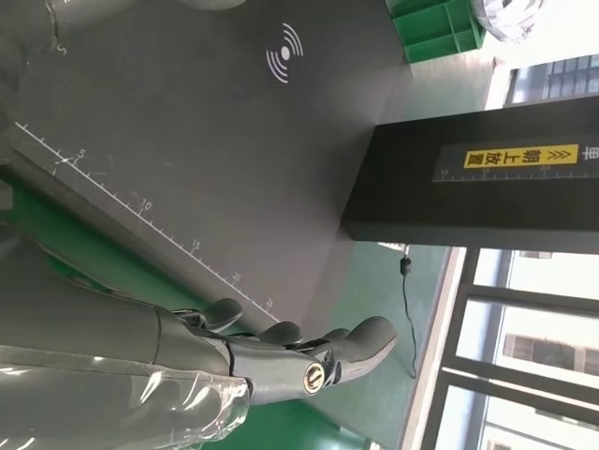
Query: Estimate the distance between the camera and the surface at (x=484, y=305).
Result: 311.4cm
Query: Camera distance of the surface at (x=329, y=105)?
Result: 42.7cm
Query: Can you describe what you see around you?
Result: My grey robotic hand reaches over a dark surface printed with a white ruler scale and a wireless-style symbol. A black box-like structure with a yellow label stands on the right, with a green plastic container near the top. Beyond them are a green floor, a black cable and bright windows.
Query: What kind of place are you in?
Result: I am indoors, in a room with large windows.
Query: Could you figure out which of the spot located at (x=201, y=177) and the surface at (x=307, y=301) is farther away?
Result: the surface at (x=307, y=301)
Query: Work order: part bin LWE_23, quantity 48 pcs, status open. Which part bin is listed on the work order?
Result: The part bin listed is LWE_23.
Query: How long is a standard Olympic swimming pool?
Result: 50 metres
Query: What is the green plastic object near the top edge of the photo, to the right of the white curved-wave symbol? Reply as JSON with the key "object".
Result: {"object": "crate"}
